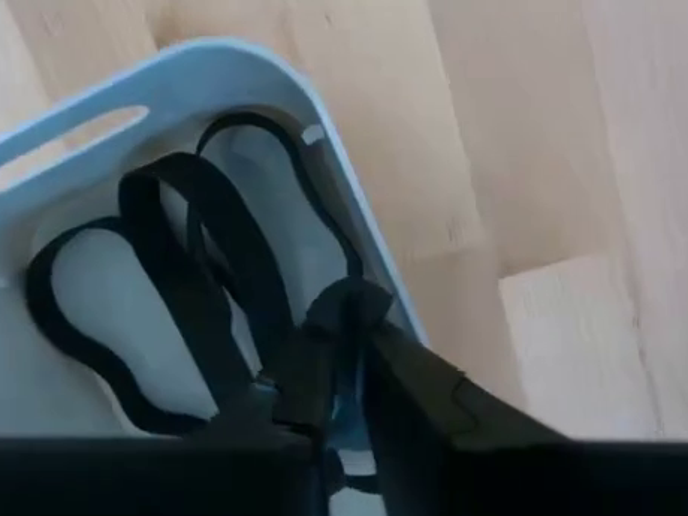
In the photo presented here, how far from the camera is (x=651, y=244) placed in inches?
7.31

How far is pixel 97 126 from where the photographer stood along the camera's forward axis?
0.570 ft

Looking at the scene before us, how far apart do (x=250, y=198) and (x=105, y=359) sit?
90 millimetres

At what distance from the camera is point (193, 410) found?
198 millimetres

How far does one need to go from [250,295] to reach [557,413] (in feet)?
0.433

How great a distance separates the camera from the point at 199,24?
16.8cm

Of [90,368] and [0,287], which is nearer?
[0,287]

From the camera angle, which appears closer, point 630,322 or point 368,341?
point 368,341

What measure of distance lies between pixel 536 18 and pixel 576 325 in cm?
11.2

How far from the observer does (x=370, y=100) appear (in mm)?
174

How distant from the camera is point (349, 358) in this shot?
0.093m

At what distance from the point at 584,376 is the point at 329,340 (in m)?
0.150

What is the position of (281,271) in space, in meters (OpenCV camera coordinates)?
(-0.024, 0.005, 0.183)

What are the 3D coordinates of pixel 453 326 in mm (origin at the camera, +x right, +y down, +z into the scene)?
(42, 27, 194)

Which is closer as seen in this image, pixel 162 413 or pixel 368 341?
pixel 368 341

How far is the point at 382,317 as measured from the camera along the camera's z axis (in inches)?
3.90

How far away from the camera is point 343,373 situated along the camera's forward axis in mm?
91
